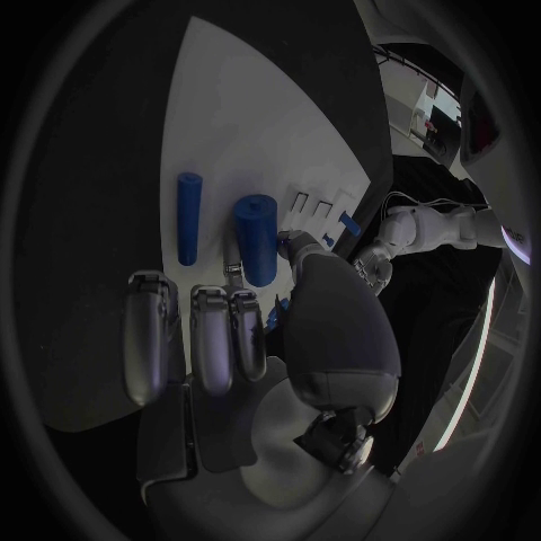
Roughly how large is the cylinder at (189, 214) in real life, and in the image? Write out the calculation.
Physical size ~ 4.9 cm
Opposite edges: (189, 173), (189, 265)
Size in the image = 265 - 173 = 92 px
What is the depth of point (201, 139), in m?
0.070
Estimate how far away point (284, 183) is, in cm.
13.3
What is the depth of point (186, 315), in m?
0.152
